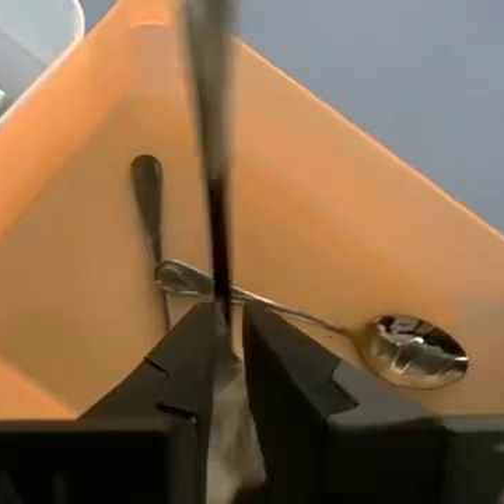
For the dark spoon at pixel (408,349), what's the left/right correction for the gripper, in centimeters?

10.0 cm to the right.

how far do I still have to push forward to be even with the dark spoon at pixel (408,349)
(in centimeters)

10.8 cm.

